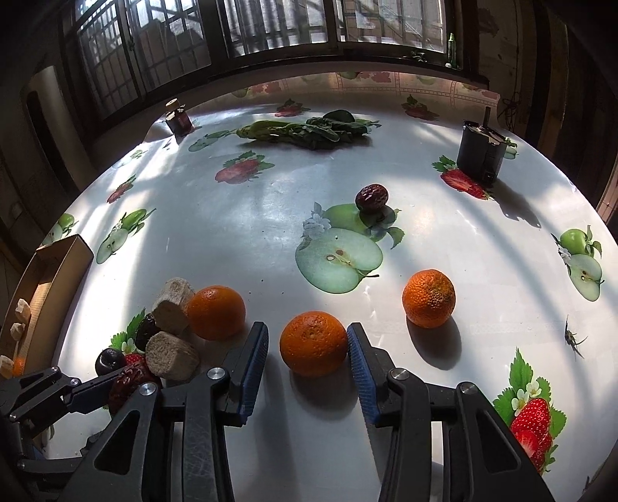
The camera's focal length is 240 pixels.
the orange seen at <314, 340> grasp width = 32 millimetres.
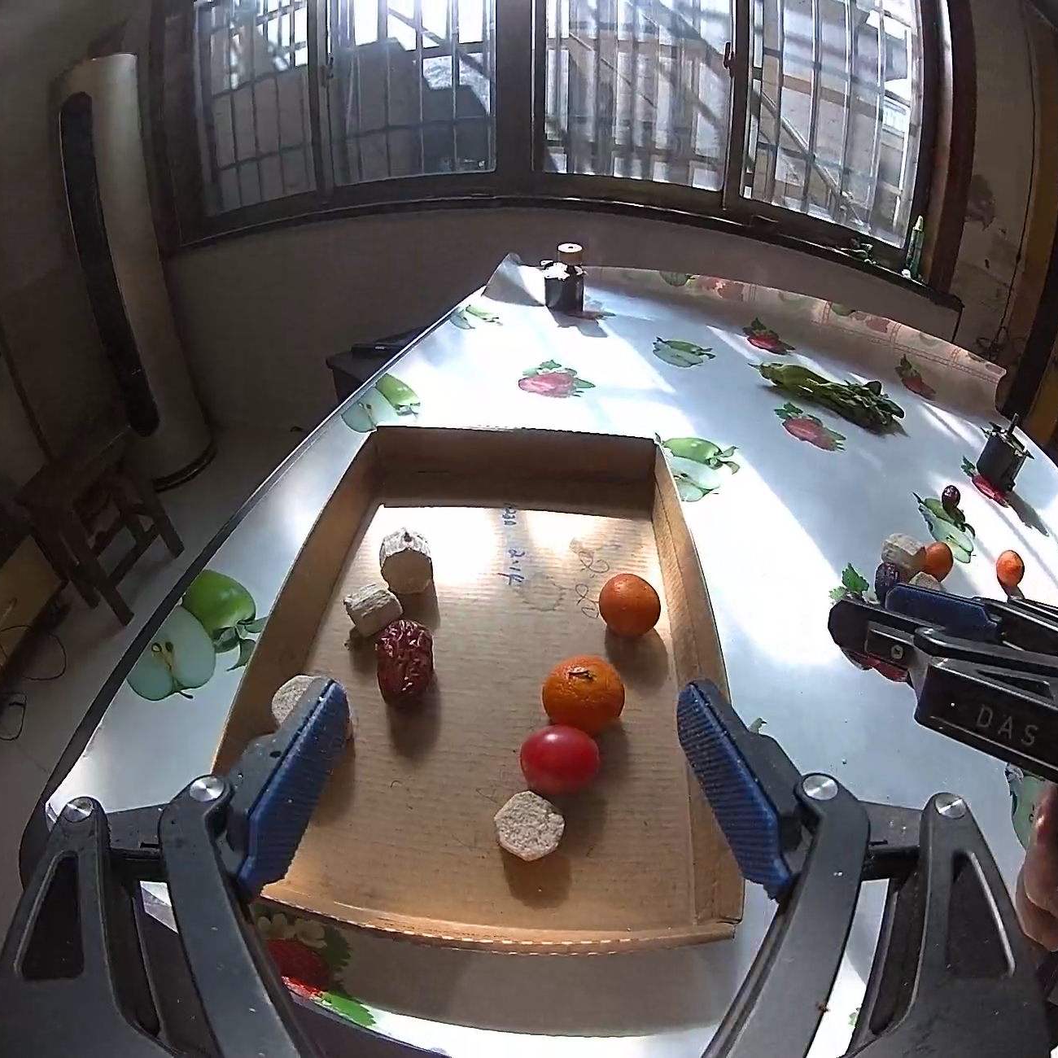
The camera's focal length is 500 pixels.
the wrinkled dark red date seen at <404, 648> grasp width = 25 millimetres.
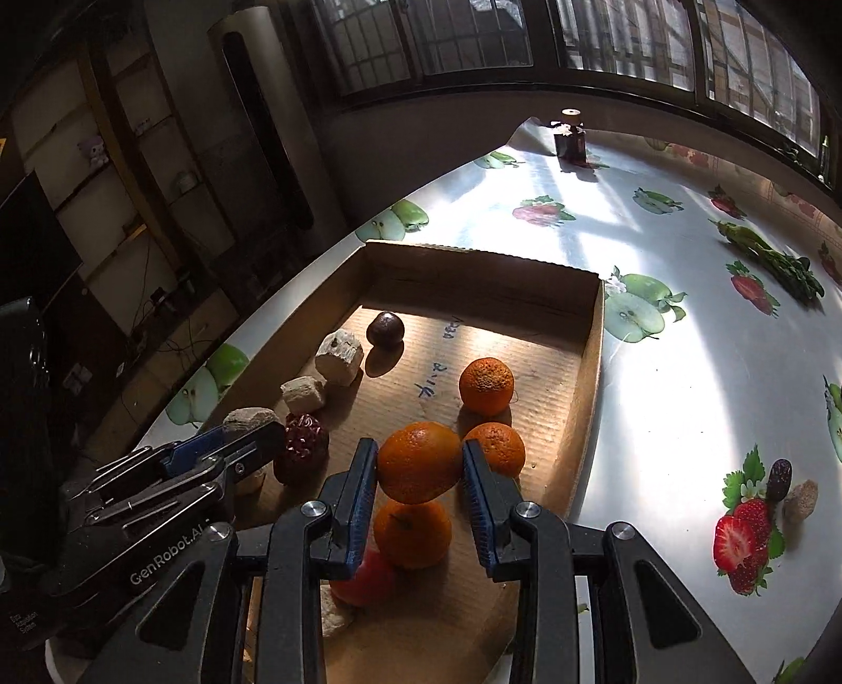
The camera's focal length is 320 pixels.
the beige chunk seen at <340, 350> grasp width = 29 millimetres.
